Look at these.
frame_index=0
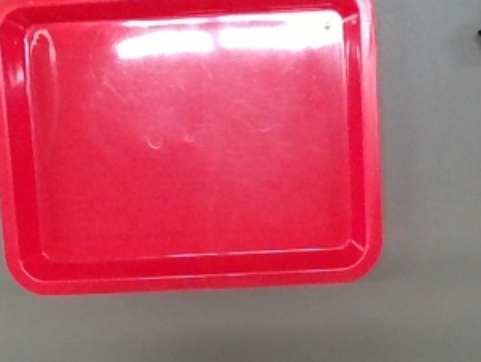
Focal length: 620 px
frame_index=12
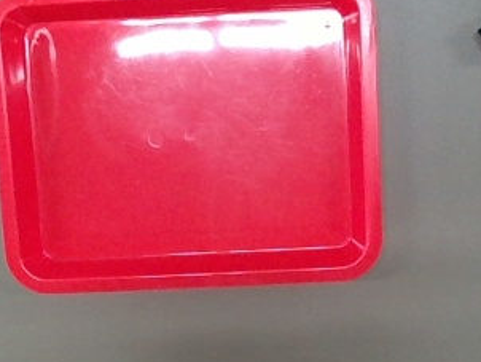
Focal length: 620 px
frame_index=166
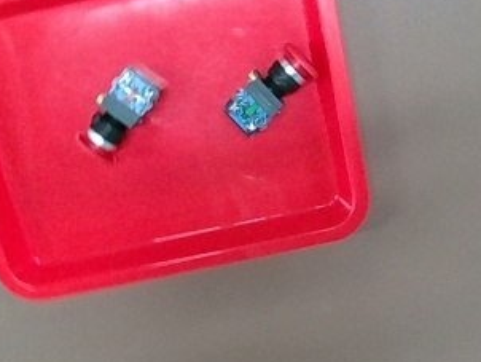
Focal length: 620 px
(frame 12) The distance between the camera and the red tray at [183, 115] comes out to 0.555 metres.
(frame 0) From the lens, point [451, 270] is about 0.556 metres away.
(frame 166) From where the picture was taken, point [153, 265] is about 0.542 metres away.
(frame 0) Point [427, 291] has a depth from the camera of 0.559 metres.
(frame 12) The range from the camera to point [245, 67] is 0.548 metres.
